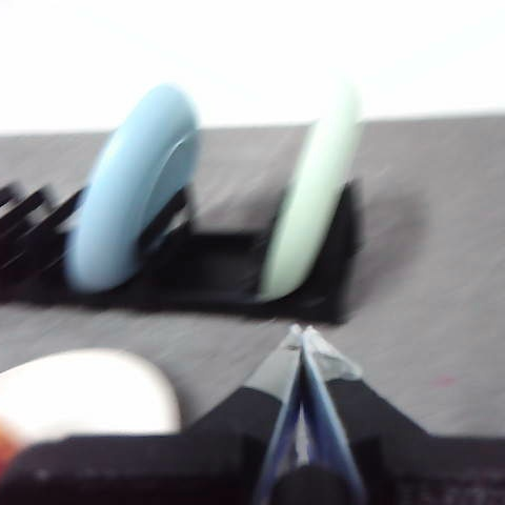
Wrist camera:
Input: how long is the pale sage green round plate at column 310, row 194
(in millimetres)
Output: Probably 171 mm.
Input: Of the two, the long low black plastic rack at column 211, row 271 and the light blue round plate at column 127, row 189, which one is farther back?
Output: The long low black plastic rack, I'd say.
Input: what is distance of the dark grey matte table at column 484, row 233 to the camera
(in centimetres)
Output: 48.2 cm from the camera.
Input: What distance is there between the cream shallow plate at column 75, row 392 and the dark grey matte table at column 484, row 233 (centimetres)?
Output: About 39.7 cm.
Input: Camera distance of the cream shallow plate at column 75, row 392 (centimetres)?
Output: 36.0 cm, roughly.
